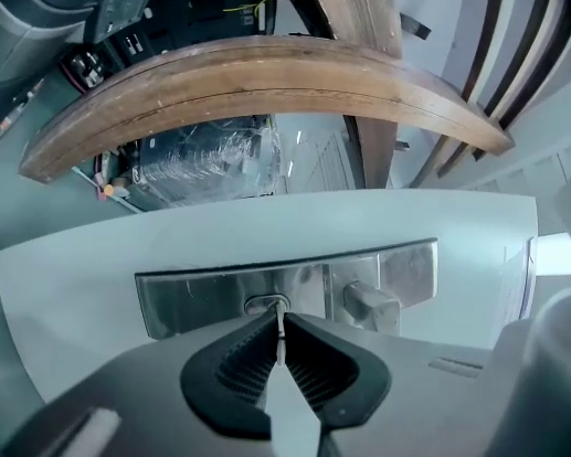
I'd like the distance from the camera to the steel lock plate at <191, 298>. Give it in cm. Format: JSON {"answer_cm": 13.8}
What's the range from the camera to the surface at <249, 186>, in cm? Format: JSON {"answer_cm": 99.0}
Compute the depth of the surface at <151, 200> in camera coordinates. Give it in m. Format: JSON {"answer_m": 0.892}
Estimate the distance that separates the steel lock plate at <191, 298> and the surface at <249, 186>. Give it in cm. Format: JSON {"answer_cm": 92.3}
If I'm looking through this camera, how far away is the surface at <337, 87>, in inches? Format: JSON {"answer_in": 12.8}
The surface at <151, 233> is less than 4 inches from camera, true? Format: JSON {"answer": false}
